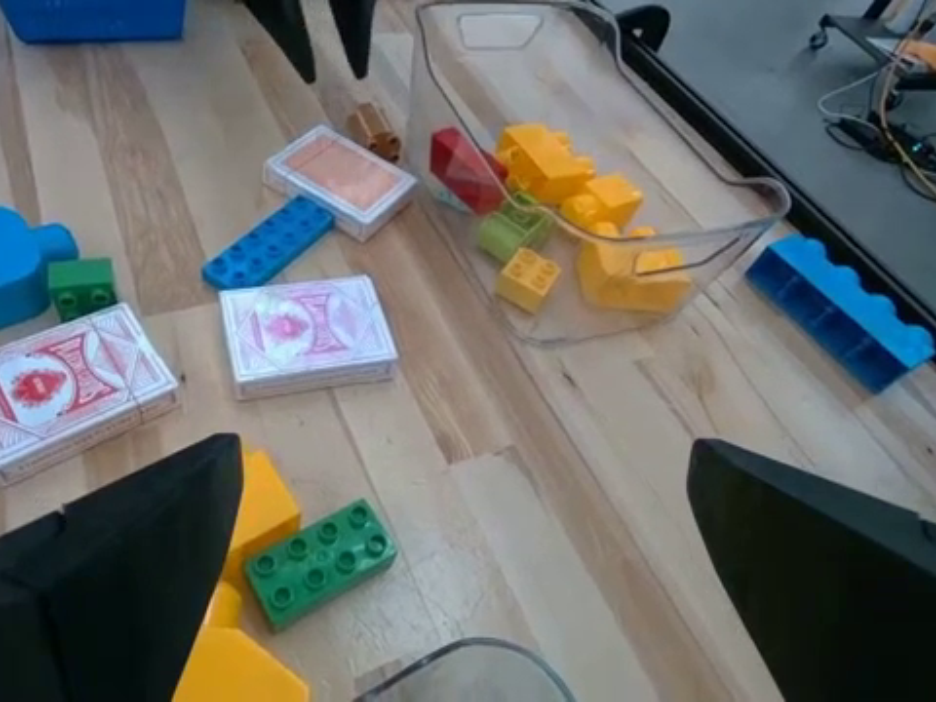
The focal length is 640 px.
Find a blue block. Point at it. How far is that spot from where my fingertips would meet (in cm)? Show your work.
Where the fingertips would meet: at (472, 461), depth ≈ 10.9 cm
Blue block: at (880, 348), depth ≈ 43.8 cm
Forward = object depth - fingertip depth = 43.8 - 10.9 = 32.9 cm
Right of the fingertips ≈ 31.6 cm
Down from the fingertips ≈ -2.2 cm
Distance = sqrt(forward^2 + right^2 + down^2) = sqrt(32.9^2 + 31.6^2 + (-2.2)^2) = 45.7 cm
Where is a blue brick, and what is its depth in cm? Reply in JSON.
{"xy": [295, 227], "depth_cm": 42.5}
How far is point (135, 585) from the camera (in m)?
0.074
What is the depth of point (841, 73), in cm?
297.2
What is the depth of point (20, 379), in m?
0.313
